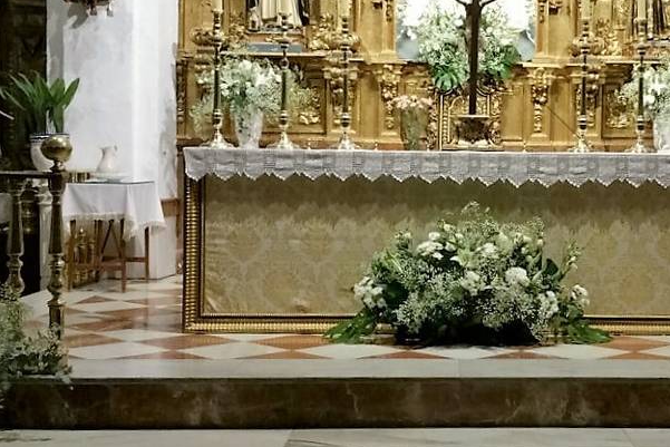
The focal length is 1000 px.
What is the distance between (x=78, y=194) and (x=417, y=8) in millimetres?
3624

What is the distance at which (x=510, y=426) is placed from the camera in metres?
4.92

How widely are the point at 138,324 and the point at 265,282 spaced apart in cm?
92

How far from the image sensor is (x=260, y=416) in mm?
4959

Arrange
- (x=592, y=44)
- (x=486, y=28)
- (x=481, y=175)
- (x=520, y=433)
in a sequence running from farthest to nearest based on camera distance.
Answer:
(x=592, y=44), (x=486, y=28), (x=481, y=175), (x=520, y=433)

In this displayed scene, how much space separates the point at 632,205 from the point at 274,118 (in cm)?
300

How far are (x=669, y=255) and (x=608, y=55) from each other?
3597 millimetres

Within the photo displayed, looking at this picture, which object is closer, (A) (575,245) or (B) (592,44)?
(A) (575,245)

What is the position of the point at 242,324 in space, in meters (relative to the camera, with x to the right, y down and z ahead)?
(-0.57, 0.63, 6.27)

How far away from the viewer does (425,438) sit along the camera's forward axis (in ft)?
15.5

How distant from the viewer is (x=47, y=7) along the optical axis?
8.58 meters

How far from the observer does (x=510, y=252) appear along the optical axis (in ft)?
19.4

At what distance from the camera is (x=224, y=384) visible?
4.94 metres

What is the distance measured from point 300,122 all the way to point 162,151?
50.7 inches

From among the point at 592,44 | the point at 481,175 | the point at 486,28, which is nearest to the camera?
the point at 481,175

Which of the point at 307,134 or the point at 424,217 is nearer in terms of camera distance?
the point at 424,217

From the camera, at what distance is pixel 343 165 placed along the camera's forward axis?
20.0 ft

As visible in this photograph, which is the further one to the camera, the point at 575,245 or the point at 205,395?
the point at 575,245

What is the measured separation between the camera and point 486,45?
24.9 feet

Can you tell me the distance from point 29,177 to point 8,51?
16.7 ft

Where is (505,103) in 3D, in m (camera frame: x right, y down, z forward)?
(1.60, -1.13, 9.26)

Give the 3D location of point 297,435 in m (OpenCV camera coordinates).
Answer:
(-0.18, 1.00, 4.79)

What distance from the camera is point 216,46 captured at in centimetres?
685
